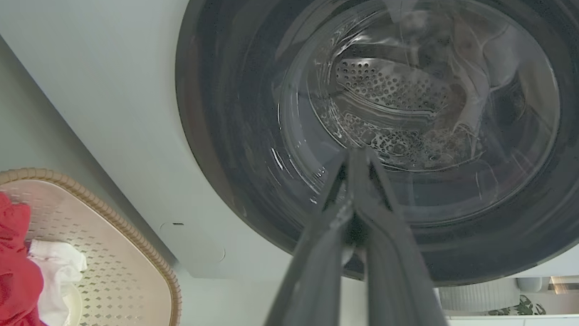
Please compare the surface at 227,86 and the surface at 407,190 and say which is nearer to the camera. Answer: The surface at 227,86.
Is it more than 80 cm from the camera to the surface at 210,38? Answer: No.
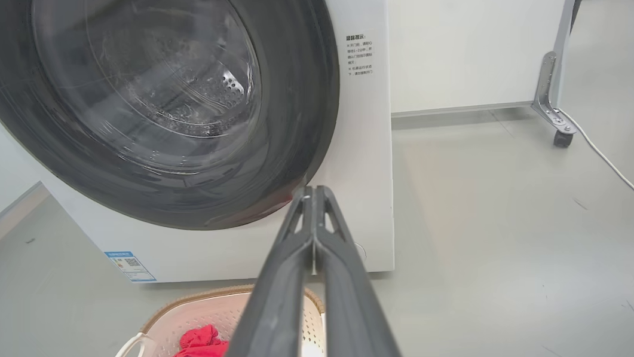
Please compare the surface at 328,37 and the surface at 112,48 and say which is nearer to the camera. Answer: The surface at 328,37.
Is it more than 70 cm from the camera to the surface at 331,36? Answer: No.
